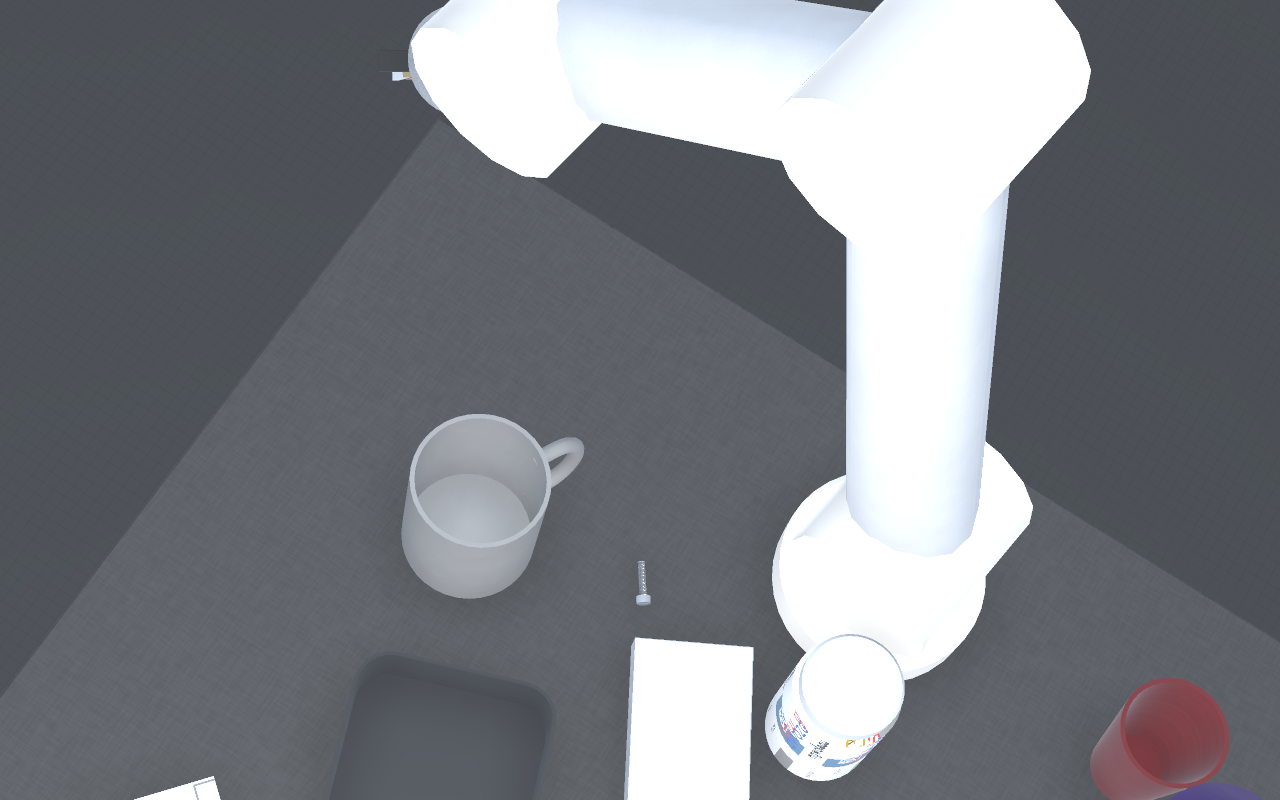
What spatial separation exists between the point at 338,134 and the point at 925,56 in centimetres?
156.1

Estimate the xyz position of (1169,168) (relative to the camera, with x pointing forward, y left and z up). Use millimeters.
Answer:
(2792, -582, 255)

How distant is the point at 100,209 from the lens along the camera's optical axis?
8.539 feet

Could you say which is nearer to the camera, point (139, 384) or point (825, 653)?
point (825, 653)

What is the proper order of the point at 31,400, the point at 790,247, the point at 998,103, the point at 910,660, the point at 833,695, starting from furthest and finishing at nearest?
the point at 790,247 > the point at 31,400 > the point at 910,660 > the point at 833,695 > the point at 998,103

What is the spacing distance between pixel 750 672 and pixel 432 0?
4.224 ft

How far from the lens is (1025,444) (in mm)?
2647

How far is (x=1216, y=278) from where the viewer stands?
2.749 meters

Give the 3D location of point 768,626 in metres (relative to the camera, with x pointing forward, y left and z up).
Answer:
(1.684, -0.085, -0.150)

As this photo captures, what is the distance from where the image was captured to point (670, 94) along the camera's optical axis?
129.1 centimetres

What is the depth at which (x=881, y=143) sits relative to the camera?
3.839ft

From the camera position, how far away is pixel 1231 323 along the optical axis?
2.732 meters

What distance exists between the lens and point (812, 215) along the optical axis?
2711 millimetres

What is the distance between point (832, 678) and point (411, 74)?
1.464 feet

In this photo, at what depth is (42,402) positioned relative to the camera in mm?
2519

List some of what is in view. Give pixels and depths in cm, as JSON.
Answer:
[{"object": "jar", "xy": [835, 707], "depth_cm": 154.7}, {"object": "bolt", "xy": [642, 586], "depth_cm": 167.5}]

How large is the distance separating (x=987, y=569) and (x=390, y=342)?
43.3 centimetres

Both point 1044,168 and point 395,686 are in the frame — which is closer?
point 395,686
